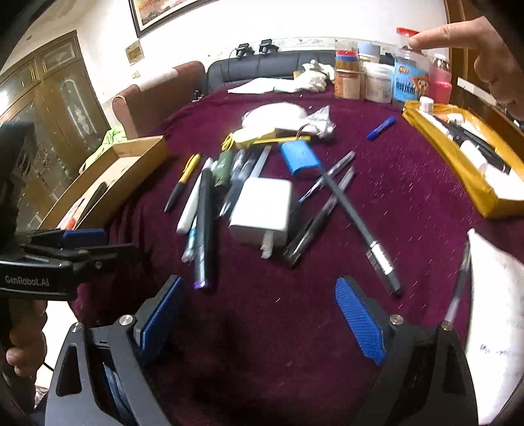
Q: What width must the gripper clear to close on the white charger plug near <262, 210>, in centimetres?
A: The span of the white charger plug near <262, 210> from edge to edge is 5.1 centimetres.
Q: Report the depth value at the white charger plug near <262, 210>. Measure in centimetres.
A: Relative to the camera, the white charger plug near <262, 210> sits at a depth of 16.6 centimetres.
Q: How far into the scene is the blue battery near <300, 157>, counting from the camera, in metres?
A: The blue battery near <300, 157> sits 0.226 metres from the camera.
